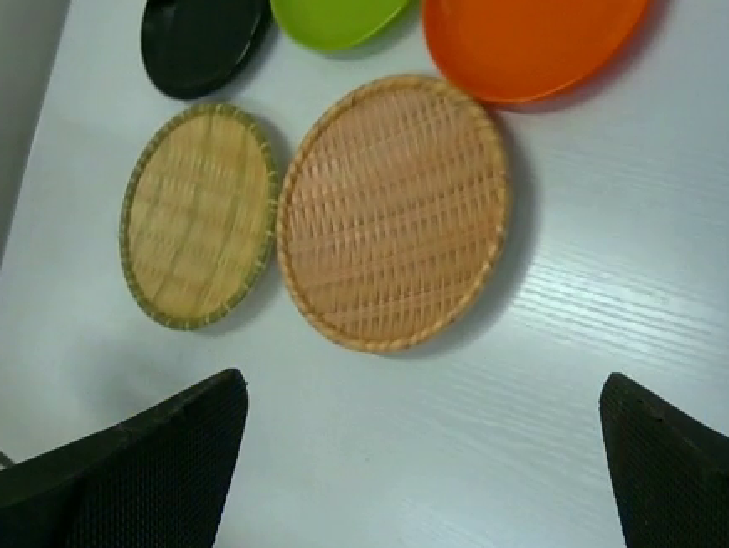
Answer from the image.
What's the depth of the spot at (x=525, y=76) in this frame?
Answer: about 38.3 centimeters
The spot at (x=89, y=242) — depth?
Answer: about 64.4 centimeters
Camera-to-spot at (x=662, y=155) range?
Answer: about 33.7 centimeters
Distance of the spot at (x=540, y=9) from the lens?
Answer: about 38.6 centimeters
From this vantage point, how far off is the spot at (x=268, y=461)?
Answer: about 47.4 centimeters
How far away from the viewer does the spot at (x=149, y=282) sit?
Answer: about 55.8 centimeters
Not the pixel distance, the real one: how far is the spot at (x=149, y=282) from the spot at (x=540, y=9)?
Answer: about 36.5 centimeters
